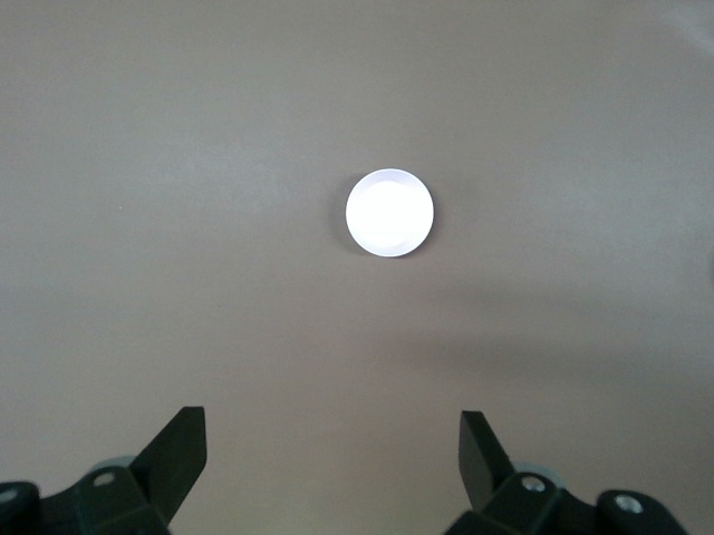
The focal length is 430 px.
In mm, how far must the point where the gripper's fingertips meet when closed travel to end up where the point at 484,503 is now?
64

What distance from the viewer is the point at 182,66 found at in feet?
2.054

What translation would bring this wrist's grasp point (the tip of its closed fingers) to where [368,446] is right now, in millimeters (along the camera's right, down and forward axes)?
(23, 210, 510)

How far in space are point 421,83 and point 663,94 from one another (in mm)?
342

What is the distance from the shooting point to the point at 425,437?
0.669m

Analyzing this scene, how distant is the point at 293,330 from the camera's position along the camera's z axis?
0.661 metres

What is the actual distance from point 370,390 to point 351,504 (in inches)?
7.54

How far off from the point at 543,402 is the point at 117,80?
2.624 feet

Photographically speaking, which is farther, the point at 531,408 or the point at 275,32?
the point at 531,408

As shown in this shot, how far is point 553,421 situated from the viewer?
658 mm

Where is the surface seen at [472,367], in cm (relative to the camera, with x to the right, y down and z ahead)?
(17.0, 14.4, 65.6)

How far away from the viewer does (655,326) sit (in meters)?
0.640

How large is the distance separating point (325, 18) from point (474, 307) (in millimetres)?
471

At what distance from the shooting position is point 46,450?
2.281ft

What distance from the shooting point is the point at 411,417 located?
0.667m

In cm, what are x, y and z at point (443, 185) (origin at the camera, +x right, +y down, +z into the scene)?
(12.1, -12.7, 63.2)

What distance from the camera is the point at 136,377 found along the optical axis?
67.7 centimetres

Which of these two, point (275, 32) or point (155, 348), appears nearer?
point (275, 32)

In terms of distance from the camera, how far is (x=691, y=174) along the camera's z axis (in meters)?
0.617

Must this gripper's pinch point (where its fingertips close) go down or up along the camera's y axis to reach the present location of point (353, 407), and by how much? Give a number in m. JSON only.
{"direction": "down", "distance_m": 0.147}

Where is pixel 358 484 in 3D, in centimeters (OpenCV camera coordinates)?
(-0.3, 33.6, 68.2)

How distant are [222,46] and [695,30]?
0.663 metres

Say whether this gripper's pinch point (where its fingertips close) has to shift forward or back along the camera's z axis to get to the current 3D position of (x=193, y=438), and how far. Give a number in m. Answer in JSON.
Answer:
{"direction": "back", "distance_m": 0.021}

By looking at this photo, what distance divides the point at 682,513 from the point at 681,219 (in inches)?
17.76
